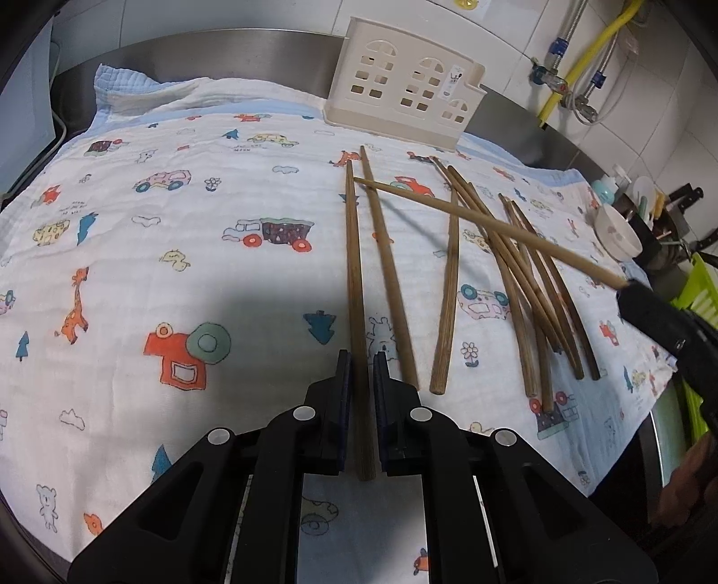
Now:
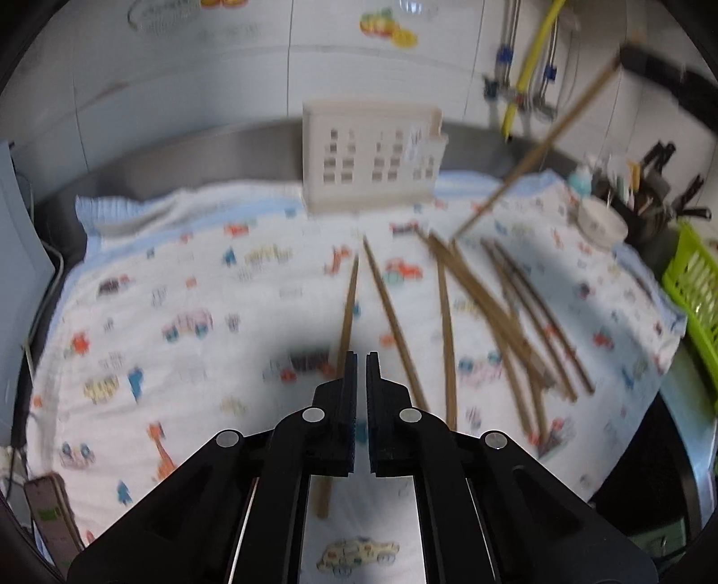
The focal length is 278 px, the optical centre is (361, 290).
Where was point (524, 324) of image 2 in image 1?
[536, 278]
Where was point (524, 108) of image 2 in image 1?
[565, 104]
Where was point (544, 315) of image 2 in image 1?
[556, 281]
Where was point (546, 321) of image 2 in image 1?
[557, 287]
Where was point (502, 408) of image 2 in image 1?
[504, 353]
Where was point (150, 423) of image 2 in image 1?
[79, 267]
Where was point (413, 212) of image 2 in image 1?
[433, 150]
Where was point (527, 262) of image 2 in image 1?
[542, 230]
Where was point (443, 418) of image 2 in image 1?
[434, 340]
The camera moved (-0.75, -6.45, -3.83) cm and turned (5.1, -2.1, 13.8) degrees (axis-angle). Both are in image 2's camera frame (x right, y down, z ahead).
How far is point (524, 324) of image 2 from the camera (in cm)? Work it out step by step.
Match in image 1: (536, 278)
Lens distortion: too large to triangulate
Estimated depth ≈ 25.2 cm
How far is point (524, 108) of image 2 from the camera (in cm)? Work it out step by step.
Match in image 1: (565, 104)
Lens distortion: too large to triangulate
Estimated depth ≈ 44.2 cm
